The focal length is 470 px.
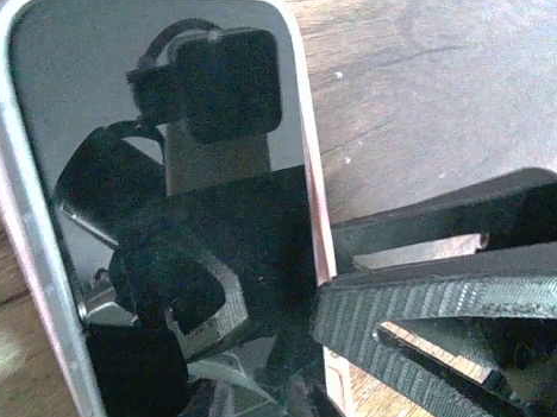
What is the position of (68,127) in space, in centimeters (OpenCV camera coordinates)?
(-3.6, -1.4, 7.8)

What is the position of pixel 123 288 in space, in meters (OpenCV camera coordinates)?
(-0.030, 0.015, 0.088)

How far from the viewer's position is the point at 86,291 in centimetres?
8.3

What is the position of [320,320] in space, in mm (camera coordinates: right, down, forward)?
(10, 26, 109)

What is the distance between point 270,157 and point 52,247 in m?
0.053

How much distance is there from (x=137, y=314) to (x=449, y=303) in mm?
65

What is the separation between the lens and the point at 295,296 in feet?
0.402

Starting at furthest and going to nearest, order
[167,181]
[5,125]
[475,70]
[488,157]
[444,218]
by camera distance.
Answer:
[488,157] > [475,70] > [444,218] > [167,181] > [5,125]

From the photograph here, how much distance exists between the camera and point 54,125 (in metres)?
0.077

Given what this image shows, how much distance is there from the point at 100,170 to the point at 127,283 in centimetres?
2.2

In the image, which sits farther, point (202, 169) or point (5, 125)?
point (202, 169)

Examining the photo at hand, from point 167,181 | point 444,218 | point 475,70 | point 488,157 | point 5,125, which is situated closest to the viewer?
point 5,125

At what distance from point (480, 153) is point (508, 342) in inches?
4.90

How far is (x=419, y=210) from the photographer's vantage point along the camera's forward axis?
0.139 meters

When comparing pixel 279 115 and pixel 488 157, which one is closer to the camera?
pixel 279 115

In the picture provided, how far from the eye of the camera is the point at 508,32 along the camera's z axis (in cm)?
24.8

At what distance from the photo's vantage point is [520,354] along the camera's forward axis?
5.24 inches

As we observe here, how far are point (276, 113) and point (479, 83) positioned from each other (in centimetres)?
15.7

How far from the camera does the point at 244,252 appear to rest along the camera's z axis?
11.0 centimetres

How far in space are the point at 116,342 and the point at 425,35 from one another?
162 mm

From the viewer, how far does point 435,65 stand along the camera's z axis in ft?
0.640

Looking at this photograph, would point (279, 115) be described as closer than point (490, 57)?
Yes

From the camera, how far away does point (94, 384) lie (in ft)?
0.278
